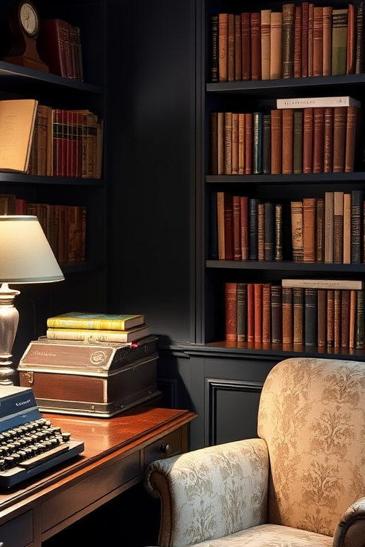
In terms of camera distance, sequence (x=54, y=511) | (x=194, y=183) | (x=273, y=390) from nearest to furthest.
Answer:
(x=54, y=511) < (x=273, y=390) < (x=194, y=183)

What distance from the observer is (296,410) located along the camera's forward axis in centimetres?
297

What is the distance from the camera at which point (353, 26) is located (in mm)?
3445

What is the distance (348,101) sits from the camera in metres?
3.46

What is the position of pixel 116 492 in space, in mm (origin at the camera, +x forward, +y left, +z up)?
(2643, 185, -614)

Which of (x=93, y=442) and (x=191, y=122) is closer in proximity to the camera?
(x=93, y=442)

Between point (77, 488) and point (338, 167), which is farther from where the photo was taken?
point (338, 167)

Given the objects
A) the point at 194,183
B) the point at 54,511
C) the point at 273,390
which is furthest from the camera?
the point at 194,183

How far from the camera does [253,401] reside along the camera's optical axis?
3559 mm

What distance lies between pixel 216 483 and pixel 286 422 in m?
0.34

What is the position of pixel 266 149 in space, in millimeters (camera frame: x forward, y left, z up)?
(3597, -315, 466)

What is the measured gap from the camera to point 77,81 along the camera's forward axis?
3540 mm

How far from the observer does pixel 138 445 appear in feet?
8.91

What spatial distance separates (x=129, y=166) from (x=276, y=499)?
1466 mm

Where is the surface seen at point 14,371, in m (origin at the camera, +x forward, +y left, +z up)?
(2.97, 0.53, -0.31)

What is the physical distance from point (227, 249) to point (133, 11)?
100 cm

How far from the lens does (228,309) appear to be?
3.69 metres

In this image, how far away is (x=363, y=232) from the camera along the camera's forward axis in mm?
3486

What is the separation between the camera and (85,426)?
2867mm

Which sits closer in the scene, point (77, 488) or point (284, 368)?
point (77, 488)

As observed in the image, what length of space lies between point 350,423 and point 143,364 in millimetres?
753

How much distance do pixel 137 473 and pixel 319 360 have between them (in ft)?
2.27

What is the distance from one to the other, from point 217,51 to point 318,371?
4.45ft
